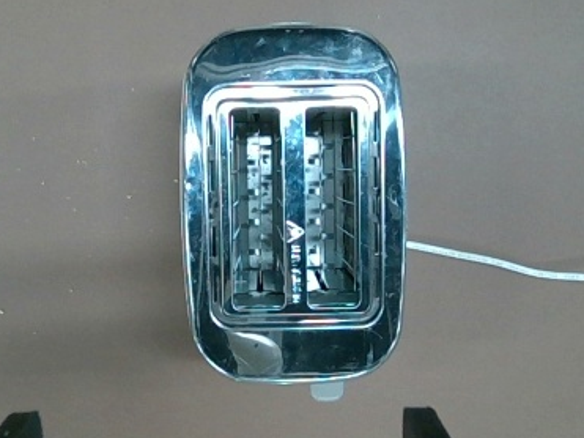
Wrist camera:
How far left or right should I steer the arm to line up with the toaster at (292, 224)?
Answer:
right by 3.3 cm
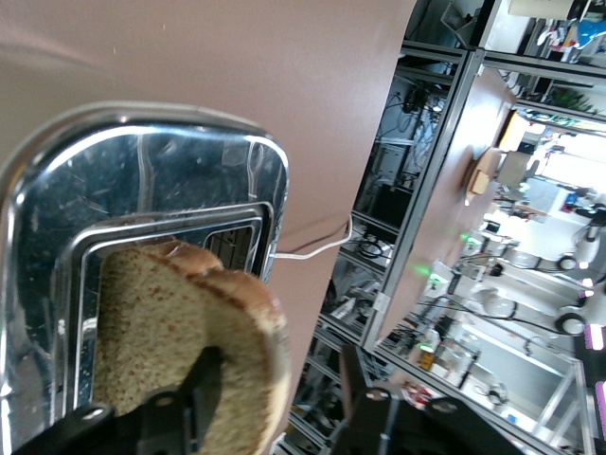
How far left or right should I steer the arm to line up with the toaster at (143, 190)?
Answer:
left by 5.1 cm
